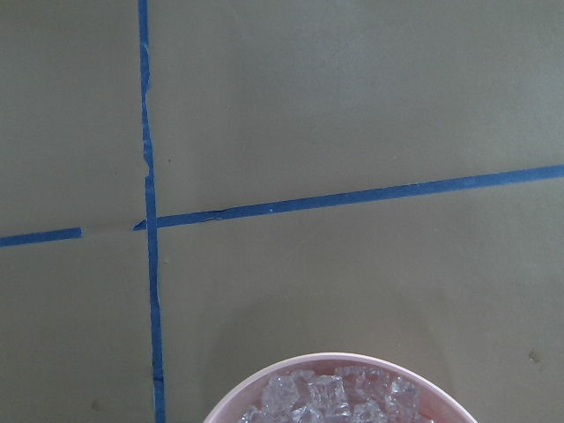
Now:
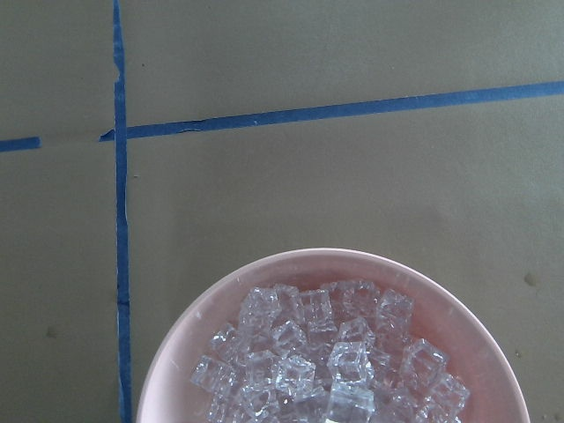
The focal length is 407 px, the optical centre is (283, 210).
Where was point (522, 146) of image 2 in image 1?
[520, 228]
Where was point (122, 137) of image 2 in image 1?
[153, 226]
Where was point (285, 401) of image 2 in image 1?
out of view
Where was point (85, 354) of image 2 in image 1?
out of view
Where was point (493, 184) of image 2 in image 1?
[494, 265]
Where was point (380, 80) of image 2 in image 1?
[383, 169]
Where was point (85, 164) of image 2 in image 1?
[121, 251]
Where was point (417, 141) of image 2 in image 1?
[420, 225]
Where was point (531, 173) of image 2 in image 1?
[530, 253]
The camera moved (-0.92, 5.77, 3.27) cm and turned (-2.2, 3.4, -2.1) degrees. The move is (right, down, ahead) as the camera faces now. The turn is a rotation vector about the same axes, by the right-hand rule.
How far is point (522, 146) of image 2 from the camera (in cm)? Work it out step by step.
Match in image 1: (520, 228)
Lens distortion: small
With the camera's turn undone = (520, 228) rotated by (2.2, -3.4, 2.1) degrees = (488, 220)
Parallax in y = 220 - 146 = 74 px
Pixels from centre = 220 - 210 = 10 px
Depth = (focal length · move down - pixels from centre · move ahead) / parallax = (407 · 5.77 - 10 · 3.27) / 74 = (2348.39 - 32.7) / 74 = 2315.69 / 74 = 31.3 cm
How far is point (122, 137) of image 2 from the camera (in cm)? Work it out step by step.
Match in image 1: (153, 226)
Lens distortion: small
With the camera's turn undone = (153, 226) rotated by (2.2, -3.4, 2.1) degrees = (126, 205)
Parallax in y = 205 - 137 = 68 px
Pixels from centre = 205 - 210 = -5 px
Depth = (focal length · move down - pixels from centre · move ahead) / parallax = (407 · 5.77 - (-5) · 3.27) / 68 = (2348.39 - (-16.35)) / 68 = 2364.74 / 68 = 34.8 cm
